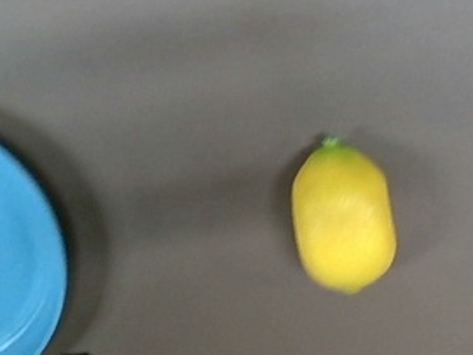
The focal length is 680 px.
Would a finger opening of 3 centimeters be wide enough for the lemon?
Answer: No.
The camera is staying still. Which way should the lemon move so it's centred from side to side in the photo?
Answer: left
